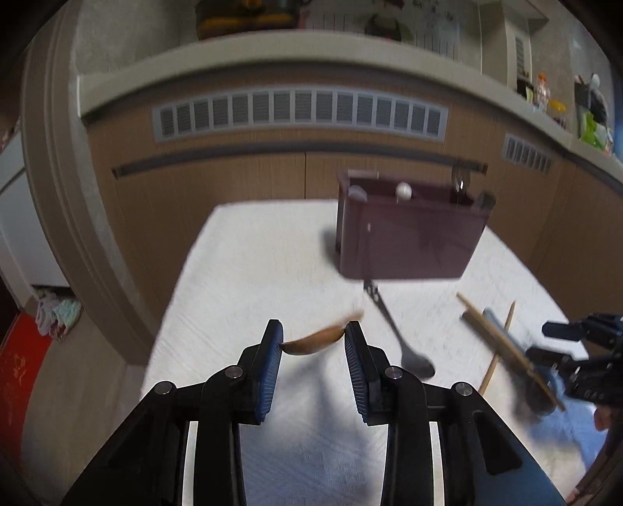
more distant: the surface at (451, 318) or the surface at (233, 82): The surface at (233, 82)
estimated 3D distance, the surface at (324, 411) to the surface at (233, 82): 0.478 meters
farther target (the surface at (314, 469), the surface at (303, 143)): The surface at (303, 143)
